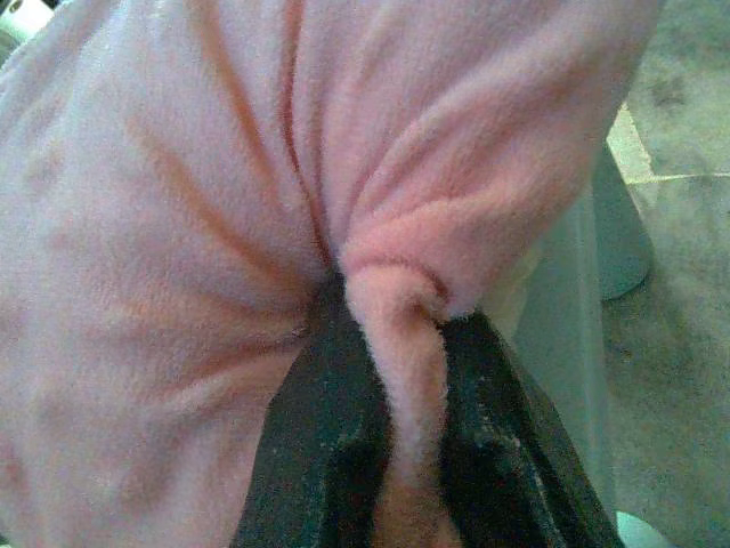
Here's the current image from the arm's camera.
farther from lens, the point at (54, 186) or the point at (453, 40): The point at (54, 186)
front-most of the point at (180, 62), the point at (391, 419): The point at (391, 419)
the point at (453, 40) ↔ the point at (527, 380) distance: 0.050 m
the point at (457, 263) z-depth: 0.067 m
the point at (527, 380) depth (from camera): 0.067 m
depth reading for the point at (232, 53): 0.083 m
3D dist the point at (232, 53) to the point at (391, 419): 0.069 m
